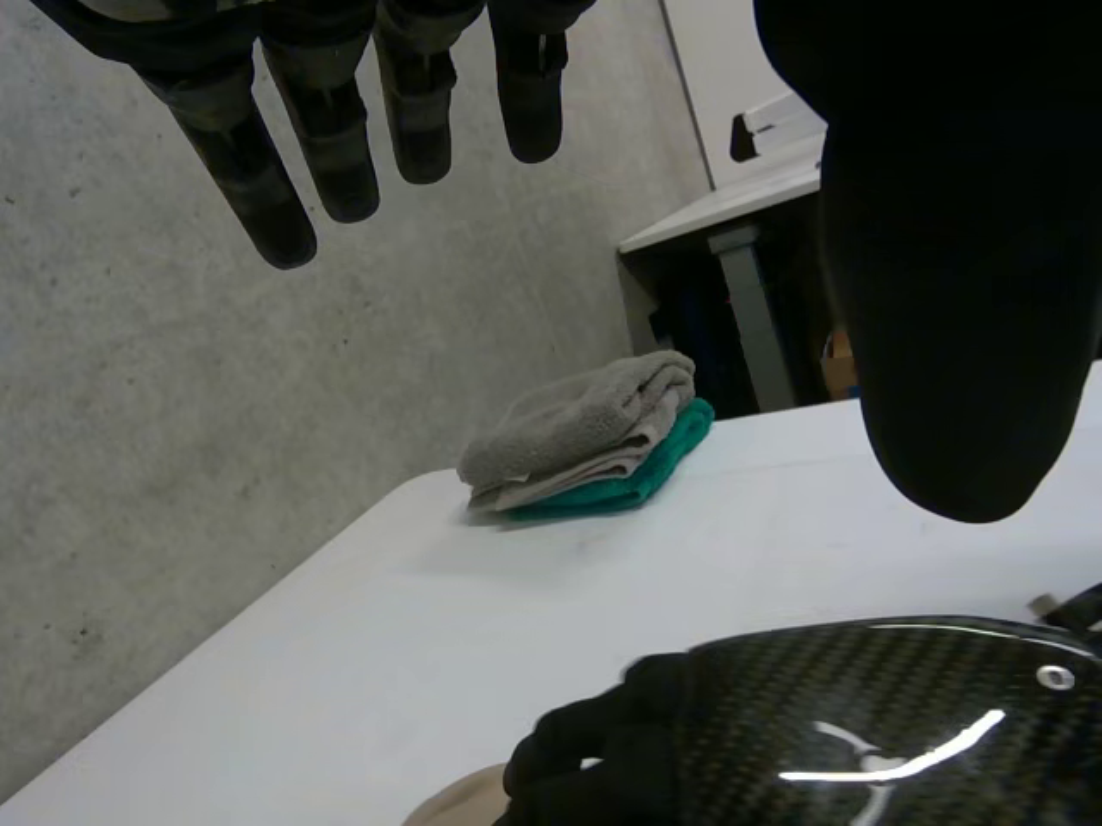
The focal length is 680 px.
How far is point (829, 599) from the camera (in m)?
0.40
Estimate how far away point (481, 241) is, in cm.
122.2
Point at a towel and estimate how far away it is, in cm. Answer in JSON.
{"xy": [572, 420], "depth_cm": 59.0}
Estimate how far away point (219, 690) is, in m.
0.56
